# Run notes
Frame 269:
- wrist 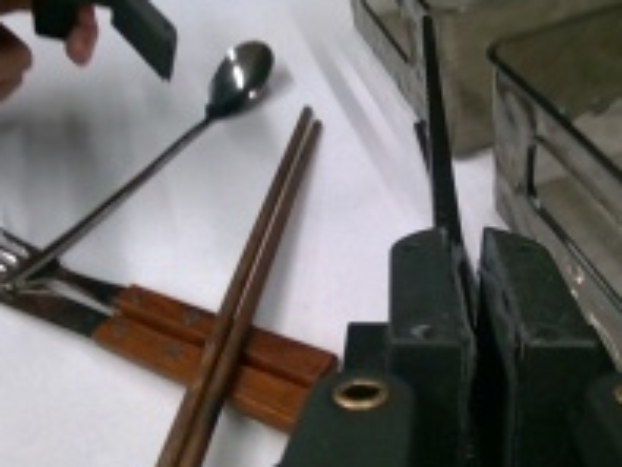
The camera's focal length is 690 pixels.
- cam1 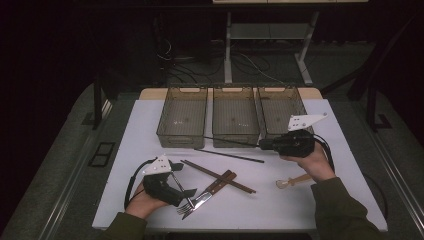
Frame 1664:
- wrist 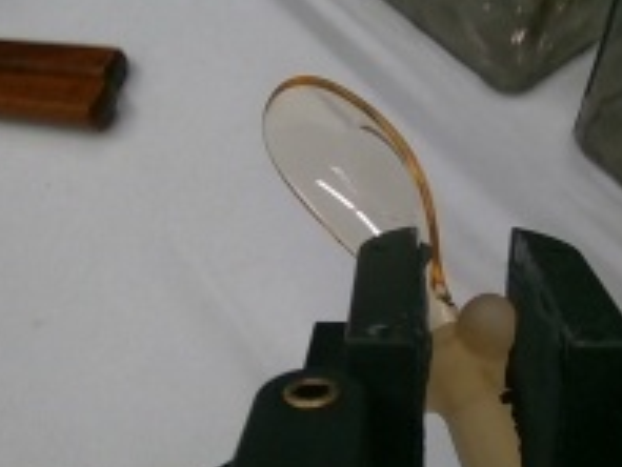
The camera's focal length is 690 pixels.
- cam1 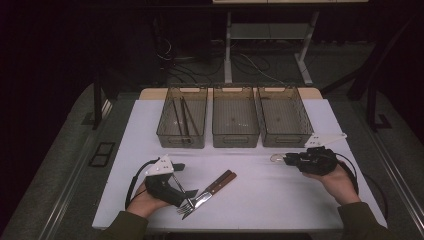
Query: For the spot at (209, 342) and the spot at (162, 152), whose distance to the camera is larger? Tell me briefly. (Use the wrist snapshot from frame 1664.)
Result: The spot at (162, 152), it's more distant.
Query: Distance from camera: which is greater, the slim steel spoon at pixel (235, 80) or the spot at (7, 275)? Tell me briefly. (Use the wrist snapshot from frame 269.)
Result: The slim steel spoon at pixel (235, 80) lies farther out.
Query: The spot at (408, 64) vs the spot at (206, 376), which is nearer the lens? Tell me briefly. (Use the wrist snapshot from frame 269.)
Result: The spot at (206, 376) is nearer the lens.
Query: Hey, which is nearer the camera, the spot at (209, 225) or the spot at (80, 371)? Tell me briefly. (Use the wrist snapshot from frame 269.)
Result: Pretty sure it's the spot at (80, 371).
